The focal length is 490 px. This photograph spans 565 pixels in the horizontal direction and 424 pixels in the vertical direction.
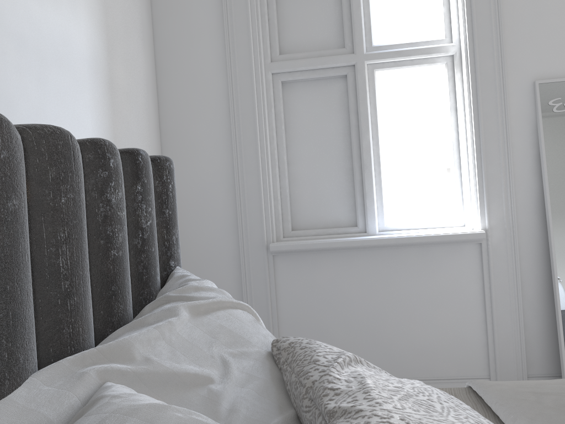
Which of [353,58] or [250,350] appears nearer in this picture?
[250,350]

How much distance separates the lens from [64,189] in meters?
0.80

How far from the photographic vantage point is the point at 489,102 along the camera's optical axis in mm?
2471

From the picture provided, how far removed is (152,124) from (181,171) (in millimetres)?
291

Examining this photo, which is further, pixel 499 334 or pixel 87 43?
pixel 499 334

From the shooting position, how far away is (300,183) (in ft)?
9.05

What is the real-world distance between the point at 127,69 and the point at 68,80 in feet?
1.83

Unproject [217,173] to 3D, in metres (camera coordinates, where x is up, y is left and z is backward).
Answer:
(0.20, 0.35, -2.66)

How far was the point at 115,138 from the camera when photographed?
2144 mm

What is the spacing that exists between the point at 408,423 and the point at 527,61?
2.38 metres

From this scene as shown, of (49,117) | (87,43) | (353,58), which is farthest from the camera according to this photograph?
(353,58)

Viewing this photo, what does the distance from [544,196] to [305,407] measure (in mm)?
2146

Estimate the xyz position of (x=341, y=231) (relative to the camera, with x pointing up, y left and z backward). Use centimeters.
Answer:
(-12, -32, -268)

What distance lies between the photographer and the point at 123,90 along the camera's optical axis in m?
2.26

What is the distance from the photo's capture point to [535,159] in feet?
8.10

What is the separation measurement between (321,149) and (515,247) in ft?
3.68

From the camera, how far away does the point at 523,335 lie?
96.8 inches

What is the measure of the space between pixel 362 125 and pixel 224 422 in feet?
6.82

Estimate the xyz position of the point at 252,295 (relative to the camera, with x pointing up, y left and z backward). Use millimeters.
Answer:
(-457, 161, -2622)

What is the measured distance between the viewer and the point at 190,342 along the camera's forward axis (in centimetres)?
92

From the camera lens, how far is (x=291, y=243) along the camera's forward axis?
8.30 ft

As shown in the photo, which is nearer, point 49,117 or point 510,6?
point 49,117

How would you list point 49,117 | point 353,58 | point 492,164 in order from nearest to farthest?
1. point 49,117
2. point 492,164
3. point 353,58
